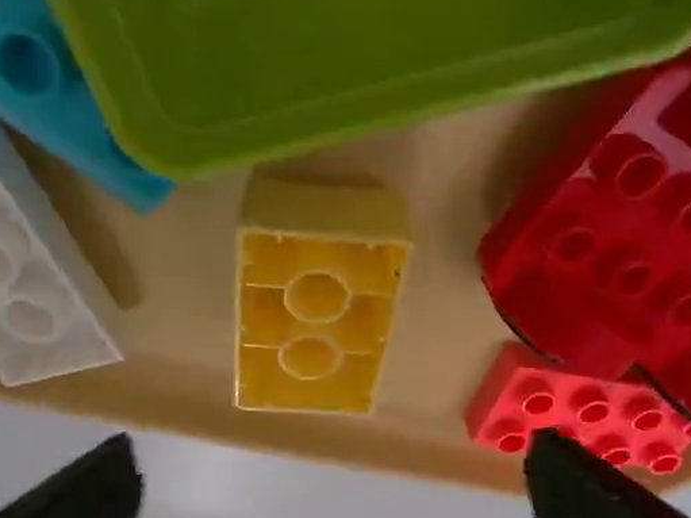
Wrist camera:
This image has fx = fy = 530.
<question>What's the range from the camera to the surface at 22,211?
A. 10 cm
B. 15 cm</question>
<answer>A</answer>
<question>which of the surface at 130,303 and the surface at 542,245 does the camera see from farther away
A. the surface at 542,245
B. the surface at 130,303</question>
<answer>B</answer>
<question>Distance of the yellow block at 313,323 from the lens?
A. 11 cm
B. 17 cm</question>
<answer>A</answer>
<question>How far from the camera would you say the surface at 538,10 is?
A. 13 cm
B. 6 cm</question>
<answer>B</answer>
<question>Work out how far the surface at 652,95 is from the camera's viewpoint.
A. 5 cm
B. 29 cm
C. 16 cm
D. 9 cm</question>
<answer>D</answer>
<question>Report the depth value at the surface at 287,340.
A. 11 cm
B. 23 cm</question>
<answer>A</answer>
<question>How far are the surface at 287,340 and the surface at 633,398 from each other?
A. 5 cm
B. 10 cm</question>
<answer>B</answer>
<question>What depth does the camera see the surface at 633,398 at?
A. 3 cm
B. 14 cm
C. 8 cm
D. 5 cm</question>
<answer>B</answer>
